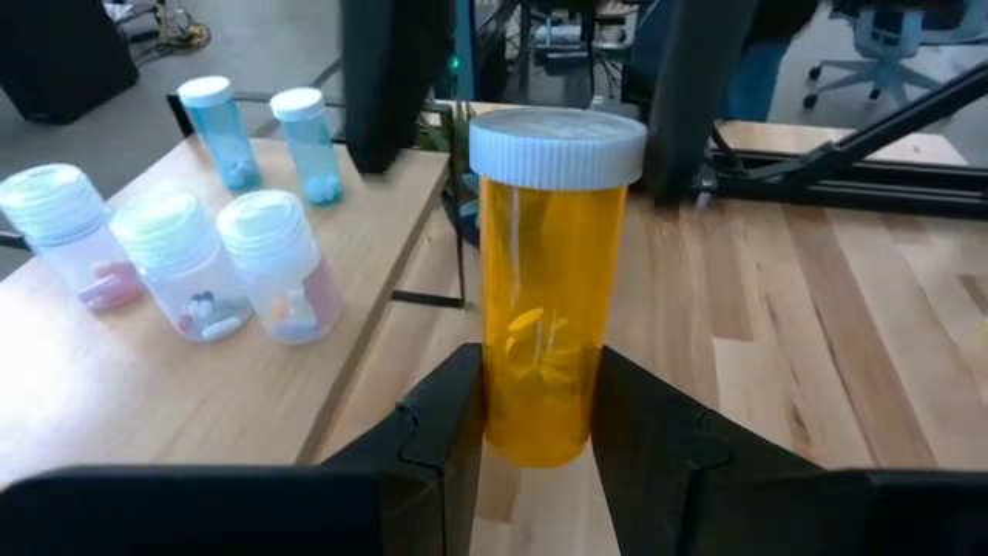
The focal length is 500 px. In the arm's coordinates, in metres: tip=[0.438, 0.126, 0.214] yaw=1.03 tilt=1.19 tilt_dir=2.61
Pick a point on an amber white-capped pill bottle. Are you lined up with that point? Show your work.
Amber white-capped pill bottle: pixel (548, 294)
Spot straight below the gripper: (543, 369)
Offset right in the picture: about -0.001 m
Offset up in the picture: about -0.009 m (measured parallel to the ground, though from here the point appears above the landing spot)
Picture right, in the arm's axes = (cos(yaw), sin(yaw)) = (cos(1.03), sin(1.03)) = (0.515, 0.857)
Picture up, in the arm's axes = (-sin(yaw), cos(yaw)) = (-0.857, 0.515)
Move = offset right * picture right + offset up * picture up = -0.001 * (0.515, 0.857) + (-0.009) * (-0.857, 0.515) = (0.007, -0.005) m
New position = tip + move = (0.438, 0.126) + (0.007, -0.005) = (0.445, 0.121) m
Distance to move = sqrt(0.007^2 + (-0.005)^2) = 0.009 m
Lined up (within 0.02 m)? 0.009 < 0.02, so yes
